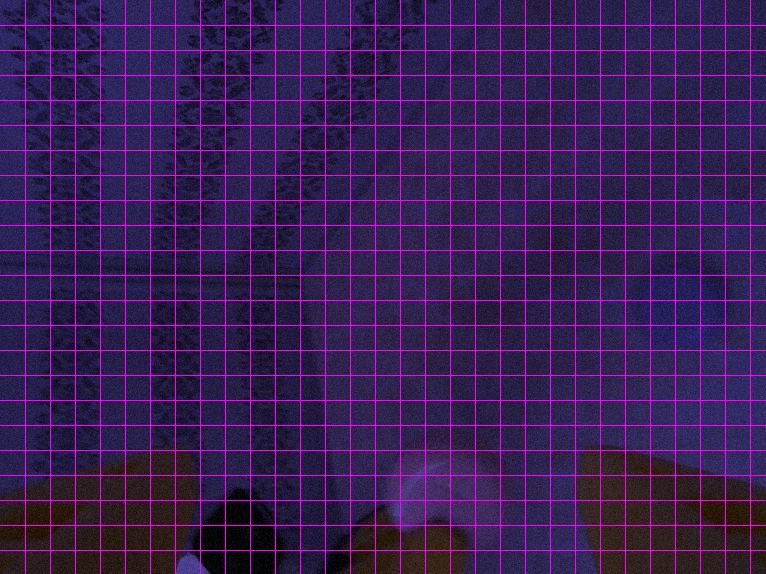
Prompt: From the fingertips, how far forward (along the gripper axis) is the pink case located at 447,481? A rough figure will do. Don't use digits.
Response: Fifty-eight millimetres.

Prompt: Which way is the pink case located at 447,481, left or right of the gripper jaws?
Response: Right.

